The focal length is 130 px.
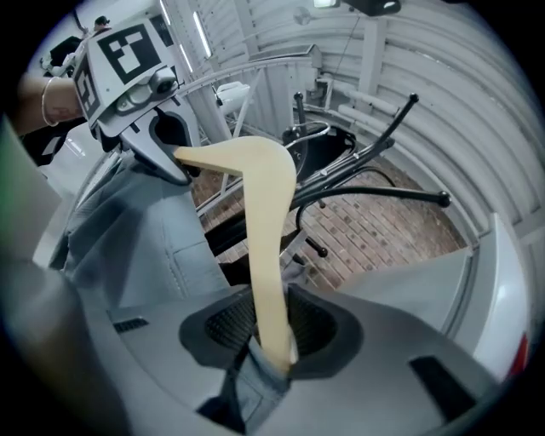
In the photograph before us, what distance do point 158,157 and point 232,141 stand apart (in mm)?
85

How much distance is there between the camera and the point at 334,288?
0.550m

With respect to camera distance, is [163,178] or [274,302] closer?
[274,302]

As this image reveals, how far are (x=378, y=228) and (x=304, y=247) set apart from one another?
467 mm

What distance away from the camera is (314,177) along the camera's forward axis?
0.731ft

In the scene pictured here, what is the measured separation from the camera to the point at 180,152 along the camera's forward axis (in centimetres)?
12.9

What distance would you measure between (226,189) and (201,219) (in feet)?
0.926

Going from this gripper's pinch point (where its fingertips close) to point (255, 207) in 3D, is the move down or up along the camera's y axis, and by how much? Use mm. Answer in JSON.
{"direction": "up", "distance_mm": 61}

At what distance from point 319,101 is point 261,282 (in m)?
1.865

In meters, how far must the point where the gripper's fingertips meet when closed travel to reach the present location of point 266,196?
0.071

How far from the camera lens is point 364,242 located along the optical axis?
61.9 centimetres

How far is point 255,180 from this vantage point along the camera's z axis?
11.1 centimetres

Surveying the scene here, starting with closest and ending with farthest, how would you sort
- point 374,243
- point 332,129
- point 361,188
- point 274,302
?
point 274,302, point 361,188, point 332,129, point 374,243

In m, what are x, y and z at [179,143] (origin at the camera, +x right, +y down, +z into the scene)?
(-0.132, -0.104, 0.143)

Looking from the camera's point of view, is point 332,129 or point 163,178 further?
point 332,129

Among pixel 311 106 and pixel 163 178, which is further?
pixel 311 106

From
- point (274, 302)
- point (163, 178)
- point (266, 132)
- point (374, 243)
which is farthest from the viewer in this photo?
point (266, 132)

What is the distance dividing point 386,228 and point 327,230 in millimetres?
382

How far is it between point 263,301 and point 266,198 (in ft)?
0.274

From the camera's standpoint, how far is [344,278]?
561mm

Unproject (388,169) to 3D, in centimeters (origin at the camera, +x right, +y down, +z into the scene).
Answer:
(95.6, -40.0, 81.6)

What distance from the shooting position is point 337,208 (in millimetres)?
731

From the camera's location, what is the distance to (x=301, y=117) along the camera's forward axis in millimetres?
228

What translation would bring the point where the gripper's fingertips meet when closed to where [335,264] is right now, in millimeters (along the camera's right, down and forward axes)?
(323, 188, 493)

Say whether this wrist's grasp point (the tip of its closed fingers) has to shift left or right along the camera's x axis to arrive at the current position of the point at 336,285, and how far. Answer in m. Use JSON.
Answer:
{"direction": "right", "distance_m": 0.319}

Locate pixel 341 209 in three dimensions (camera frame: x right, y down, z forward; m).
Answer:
(0.411, -0.050, 0.726)

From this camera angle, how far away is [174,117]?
0.362ft
